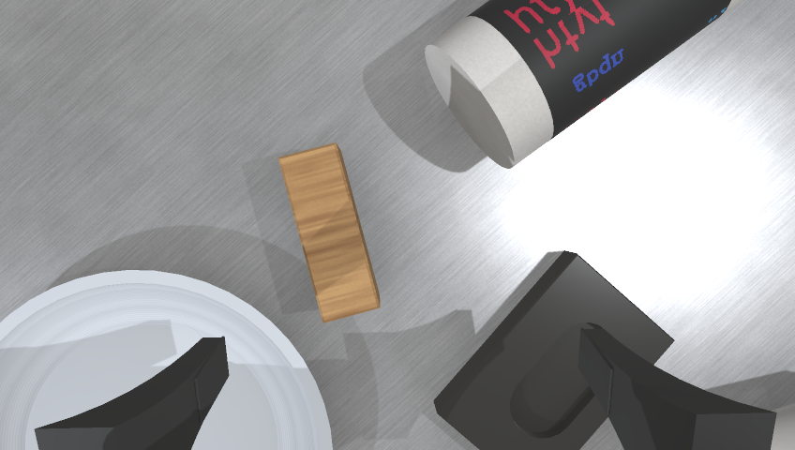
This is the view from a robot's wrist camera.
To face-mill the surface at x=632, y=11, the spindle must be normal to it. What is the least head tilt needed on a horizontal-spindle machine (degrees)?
74°
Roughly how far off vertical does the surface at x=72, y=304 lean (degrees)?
49°
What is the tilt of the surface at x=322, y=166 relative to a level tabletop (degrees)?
0°
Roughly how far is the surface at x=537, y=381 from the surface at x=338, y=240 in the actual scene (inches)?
3.5 inches
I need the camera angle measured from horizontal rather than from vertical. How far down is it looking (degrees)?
87°
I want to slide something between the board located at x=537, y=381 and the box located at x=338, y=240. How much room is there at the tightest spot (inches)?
1.6 inches
